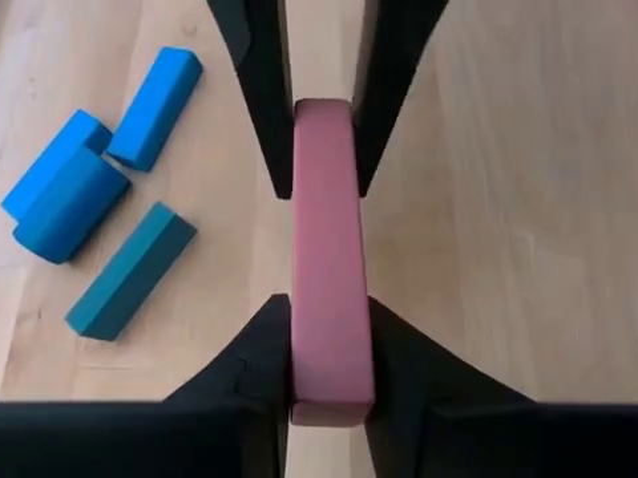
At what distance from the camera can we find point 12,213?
23.4 centimetres

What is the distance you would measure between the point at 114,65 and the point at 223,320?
0.644 ft

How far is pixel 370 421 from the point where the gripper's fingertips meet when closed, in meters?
0.029

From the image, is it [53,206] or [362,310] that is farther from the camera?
[53,206]

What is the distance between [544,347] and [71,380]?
216 mm

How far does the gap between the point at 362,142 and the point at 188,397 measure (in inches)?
2.82

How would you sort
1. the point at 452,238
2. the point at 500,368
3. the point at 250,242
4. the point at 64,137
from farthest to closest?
1. the point at 64,137
2. the point at 250,242
3. the point at 452,238
4. the point at 500,368

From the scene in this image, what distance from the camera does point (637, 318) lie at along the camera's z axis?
0.165 meters

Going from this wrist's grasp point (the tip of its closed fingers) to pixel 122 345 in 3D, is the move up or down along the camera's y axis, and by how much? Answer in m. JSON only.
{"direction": "down", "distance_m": 0.034}

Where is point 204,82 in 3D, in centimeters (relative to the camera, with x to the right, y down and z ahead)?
(-6.9, -9.4, 25.3)

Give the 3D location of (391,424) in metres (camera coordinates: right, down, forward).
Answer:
(0.013, 0.033, 0.077)

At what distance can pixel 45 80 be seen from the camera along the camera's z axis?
11.45 inches

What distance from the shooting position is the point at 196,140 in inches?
9.45

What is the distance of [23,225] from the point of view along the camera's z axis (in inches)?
8.30

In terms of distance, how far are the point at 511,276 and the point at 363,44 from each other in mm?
117

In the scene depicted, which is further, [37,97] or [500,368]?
[37,97]

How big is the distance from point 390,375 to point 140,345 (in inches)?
6.56

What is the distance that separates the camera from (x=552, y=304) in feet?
0.565

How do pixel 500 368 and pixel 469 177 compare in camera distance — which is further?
pixel 469 177

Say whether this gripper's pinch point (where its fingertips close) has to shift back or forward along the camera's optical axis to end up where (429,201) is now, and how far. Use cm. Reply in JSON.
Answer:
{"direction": "forward", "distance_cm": 8.8}

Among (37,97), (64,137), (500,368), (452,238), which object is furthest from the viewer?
(37,97)

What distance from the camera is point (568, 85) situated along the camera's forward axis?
0.659ft

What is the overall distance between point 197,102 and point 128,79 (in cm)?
6.1

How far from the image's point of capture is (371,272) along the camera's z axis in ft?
0.631

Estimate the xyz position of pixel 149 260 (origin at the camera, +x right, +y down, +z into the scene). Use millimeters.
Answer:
(-82, 11, 202)

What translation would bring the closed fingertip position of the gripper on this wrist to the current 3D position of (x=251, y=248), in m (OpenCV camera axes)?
(-0.035, -0.015, 0.099)

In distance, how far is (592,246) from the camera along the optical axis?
0.176 m
